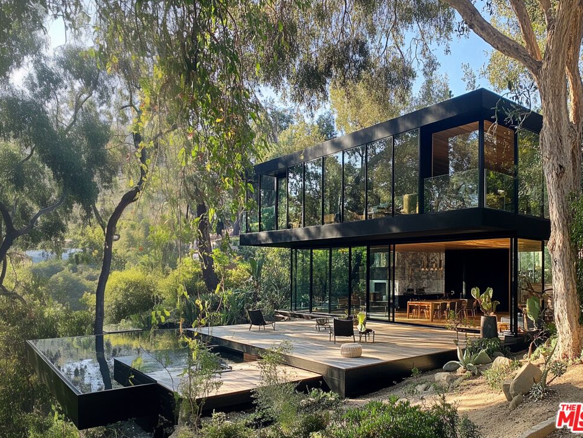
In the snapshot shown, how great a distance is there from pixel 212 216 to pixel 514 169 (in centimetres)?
1021

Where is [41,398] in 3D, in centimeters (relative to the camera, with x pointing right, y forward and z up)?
(-753, 1413, -539)

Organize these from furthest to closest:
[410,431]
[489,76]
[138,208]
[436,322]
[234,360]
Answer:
[489,76] → [436,322] → [234,360] → [410,431] → [138,208]

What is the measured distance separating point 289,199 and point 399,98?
4.89 meters

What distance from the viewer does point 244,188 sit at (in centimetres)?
337

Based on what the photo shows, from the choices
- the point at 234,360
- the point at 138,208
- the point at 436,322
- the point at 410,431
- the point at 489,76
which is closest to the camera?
the point at 138,208

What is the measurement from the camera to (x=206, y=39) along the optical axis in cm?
331

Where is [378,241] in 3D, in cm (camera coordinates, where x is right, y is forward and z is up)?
(263, 1458, -67)

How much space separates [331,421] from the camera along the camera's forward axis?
567 centimetres

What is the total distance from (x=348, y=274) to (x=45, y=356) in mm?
9138

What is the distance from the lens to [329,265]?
54.7 feet

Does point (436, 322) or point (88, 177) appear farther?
point (88, 177)

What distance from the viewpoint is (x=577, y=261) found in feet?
25.5

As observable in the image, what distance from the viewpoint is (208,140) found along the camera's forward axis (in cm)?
331

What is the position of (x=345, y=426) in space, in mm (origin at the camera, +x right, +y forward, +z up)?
(531, 4733, -2055)

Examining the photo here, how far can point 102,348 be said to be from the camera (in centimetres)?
1139

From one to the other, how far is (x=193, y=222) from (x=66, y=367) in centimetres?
792

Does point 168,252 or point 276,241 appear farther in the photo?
point 276,241

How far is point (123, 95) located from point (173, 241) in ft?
7.24

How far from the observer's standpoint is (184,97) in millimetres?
3158

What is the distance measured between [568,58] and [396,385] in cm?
664

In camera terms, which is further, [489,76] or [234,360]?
[489,76]

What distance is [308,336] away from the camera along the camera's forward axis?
12.6 meters
